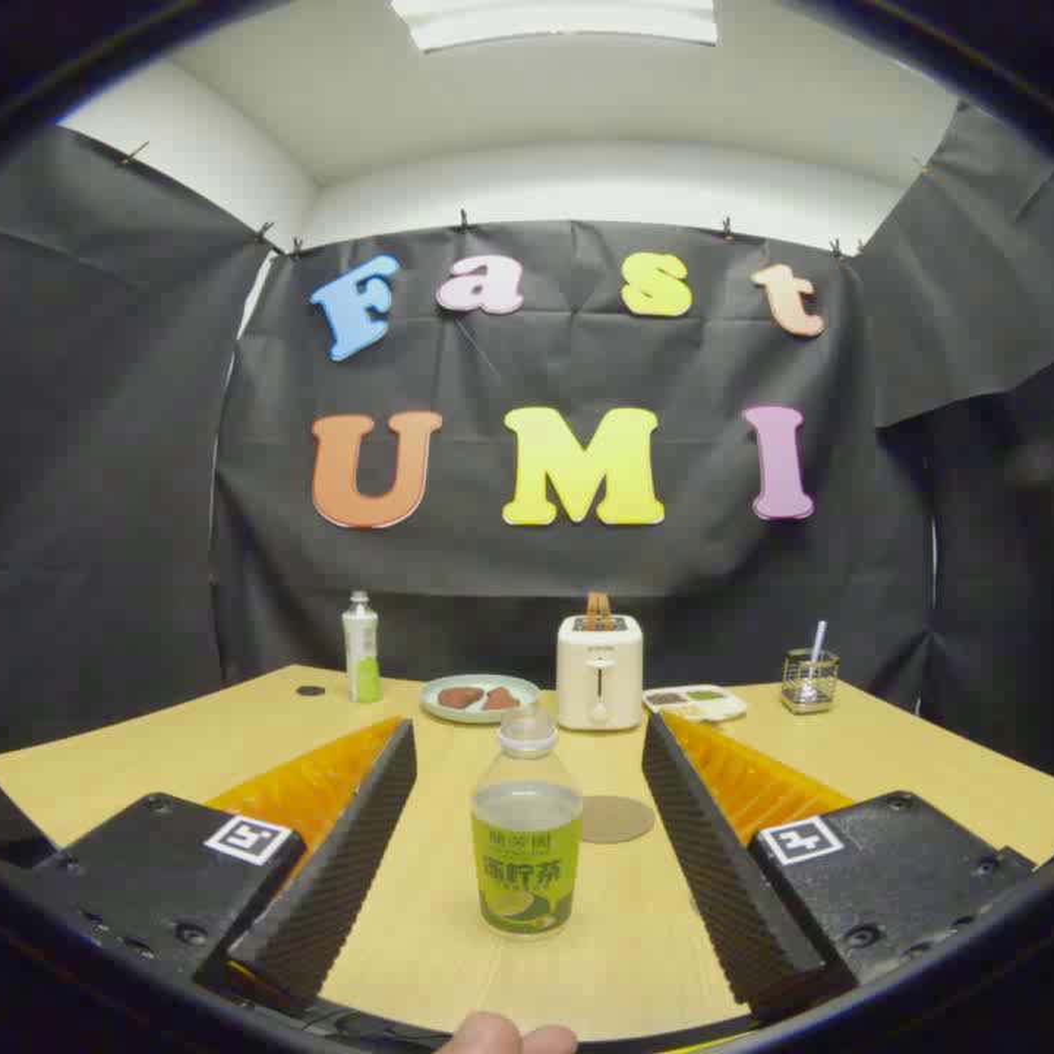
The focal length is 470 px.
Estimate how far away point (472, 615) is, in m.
0.942
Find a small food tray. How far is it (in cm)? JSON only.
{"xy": [696, 703], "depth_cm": 67.7}
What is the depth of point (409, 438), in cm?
101.0
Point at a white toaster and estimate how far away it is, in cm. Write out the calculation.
Position in the image: (599, 671)
Opposite edges: (558, 672), (641, 672)
Size in the image = 641 - 558 = 83 px
Real size: about 11.6 cm
Depth = focal length * real size / size in the image = 470 * 11.6 / 83 = 65.7 cm
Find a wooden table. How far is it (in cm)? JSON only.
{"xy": [173, 754], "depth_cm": 36.3}
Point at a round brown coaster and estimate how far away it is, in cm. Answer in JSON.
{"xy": [615, 819], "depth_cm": 35.8}
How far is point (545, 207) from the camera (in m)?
1.061
